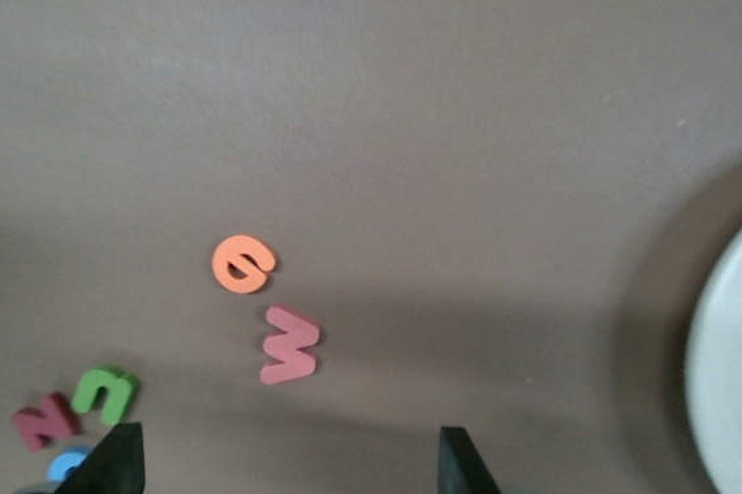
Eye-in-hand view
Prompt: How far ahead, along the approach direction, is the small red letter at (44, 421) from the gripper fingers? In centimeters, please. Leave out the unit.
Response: 7.0

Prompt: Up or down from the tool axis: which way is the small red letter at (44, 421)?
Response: down

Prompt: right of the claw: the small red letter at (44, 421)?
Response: no

